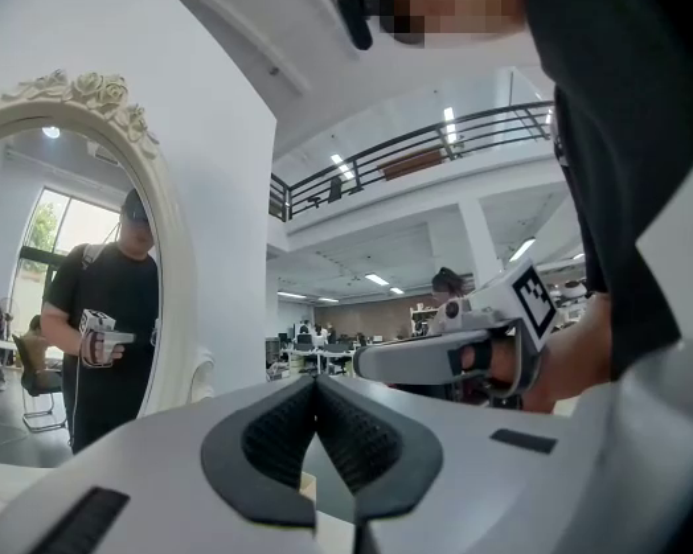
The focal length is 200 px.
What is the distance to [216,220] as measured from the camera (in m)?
0.364

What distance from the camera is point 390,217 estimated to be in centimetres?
239.3

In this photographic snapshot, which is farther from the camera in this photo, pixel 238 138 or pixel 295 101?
pixel 295 101

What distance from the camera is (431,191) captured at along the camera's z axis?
219.7 centimetres

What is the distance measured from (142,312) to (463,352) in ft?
1.311

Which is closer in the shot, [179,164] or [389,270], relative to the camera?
[179,164]

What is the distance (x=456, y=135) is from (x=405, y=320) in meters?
4.106

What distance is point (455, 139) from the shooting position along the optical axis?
2.436 metres

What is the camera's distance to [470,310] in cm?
18.5

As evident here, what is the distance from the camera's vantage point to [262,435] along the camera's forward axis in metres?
0.060

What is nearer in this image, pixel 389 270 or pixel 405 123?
pixel 405 123

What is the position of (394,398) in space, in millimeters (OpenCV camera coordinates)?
(22, 52, 77)

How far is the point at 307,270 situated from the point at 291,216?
56.94 inches

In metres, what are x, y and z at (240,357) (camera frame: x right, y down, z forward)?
(-0.226, 0.175, 0.371)

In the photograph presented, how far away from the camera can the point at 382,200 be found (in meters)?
2.463

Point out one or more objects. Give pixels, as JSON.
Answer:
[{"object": "mirror", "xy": [28, 282]}]

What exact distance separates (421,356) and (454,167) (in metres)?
2.578

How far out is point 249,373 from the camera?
0.385 m
